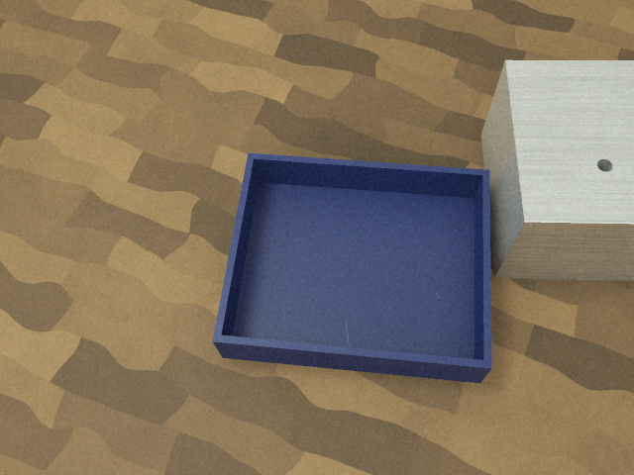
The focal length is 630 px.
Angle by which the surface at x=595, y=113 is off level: 0 deg
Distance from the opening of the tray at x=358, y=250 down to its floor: 2.5 centimetres
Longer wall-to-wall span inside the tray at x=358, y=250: 12.7 centimetres
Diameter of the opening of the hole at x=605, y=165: 0.7 centimetres
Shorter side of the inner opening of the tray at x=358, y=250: 10.4 centimetres
